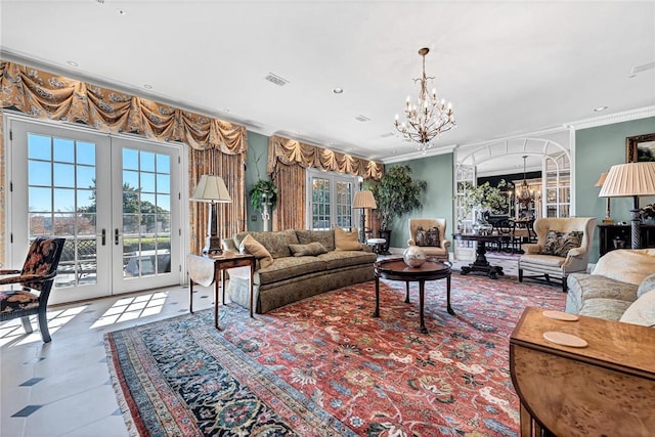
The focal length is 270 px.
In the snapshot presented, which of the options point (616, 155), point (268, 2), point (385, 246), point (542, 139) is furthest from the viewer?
point (385, 246)

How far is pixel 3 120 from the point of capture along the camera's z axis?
2.90 m

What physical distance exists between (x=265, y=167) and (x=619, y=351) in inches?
204

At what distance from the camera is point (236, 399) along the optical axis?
1593 mm

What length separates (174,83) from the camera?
3479mm

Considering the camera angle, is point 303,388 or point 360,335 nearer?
point 303,388

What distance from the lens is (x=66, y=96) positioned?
3115 millimetres

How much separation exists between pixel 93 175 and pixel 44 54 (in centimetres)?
132

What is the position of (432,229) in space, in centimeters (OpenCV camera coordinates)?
(205, 22, 535)

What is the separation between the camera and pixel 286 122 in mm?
4930

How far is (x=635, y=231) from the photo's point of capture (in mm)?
2734

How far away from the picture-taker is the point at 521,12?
2297mm

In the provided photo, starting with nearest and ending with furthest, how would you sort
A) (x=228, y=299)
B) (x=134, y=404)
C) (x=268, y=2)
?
(x=134, y=404), (x=268, y=2), (x=228, y=299)

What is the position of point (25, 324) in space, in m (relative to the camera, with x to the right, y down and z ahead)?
(-2.76, 0.97, 2.50)

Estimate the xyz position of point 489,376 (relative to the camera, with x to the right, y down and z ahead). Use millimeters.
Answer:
(1054, 1024, 1782)

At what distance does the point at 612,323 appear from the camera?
41.9 inches

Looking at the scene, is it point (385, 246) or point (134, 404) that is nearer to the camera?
point (134, 404)

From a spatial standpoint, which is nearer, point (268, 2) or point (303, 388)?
point (303, 388)

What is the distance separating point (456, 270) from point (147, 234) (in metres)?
5.34

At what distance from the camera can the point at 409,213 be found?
7551mm

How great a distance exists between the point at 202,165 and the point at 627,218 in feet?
23.3

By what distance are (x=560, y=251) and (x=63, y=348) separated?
5.94 meters

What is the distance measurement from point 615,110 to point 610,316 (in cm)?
481
